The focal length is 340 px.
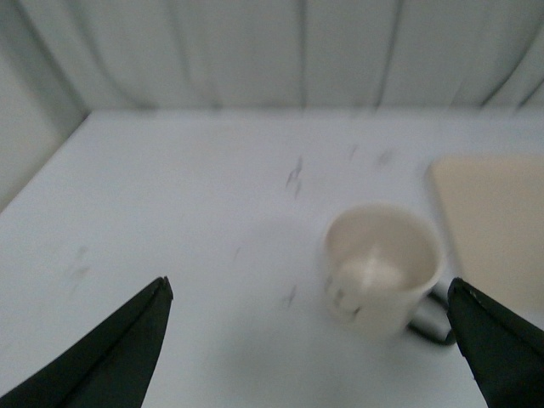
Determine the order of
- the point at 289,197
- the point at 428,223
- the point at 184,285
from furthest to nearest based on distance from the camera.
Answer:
the point at 289,197
the point at 428,223
the point at 184,285

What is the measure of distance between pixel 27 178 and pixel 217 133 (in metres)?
0.296

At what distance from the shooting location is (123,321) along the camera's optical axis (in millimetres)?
78

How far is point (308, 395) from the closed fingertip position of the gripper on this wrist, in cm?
21.2

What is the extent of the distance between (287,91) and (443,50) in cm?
22.2

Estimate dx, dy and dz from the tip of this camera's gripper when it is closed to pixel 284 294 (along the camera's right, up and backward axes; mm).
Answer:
(3, -63, -232)

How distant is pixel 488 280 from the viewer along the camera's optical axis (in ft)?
1.077

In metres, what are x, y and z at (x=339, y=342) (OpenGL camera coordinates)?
(0.059, -0.117, -0.295)

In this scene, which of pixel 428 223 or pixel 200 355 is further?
pixel 428 223

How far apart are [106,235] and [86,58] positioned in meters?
0.293

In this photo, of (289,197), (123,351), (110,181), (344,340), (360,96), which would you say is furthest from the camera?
(360,96)

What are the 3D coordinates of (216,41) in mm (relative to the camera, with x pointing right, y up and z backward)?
(-77, 234, -470)

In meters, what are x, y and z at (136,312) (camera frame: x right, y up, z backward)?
(-0.033, -0.025, -0.081)

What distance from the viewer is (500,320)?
0.263 feet

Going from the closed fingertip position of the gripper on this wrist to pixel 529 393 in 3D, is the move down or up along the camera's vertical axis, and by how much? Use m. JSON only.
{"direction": "down", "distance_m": 0.018}

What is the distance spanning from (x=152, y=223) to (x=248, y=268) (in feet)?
0.477

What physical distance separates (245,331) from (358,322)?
0.102 m

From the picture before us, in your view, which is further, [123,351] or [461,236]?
[461,236]

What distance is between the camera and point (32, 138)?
512 millimetres

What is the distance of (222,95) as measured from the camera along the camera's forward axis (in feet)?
1.804

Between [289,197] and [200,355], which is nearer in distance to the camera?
[200,355]

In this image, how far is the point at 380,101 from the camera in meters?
0.531

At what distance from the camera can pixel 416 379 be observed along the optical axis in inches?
10.63

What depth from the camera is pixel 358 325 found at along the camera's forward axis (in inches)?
11.13

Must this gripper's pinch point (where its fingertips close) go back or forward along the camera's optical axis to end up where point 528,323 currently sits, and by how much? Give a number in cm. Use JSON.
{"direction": "back", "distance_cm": 2.2}

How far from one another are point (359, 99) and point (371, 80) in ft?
0.121

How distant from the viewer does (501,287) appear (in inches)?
12.67
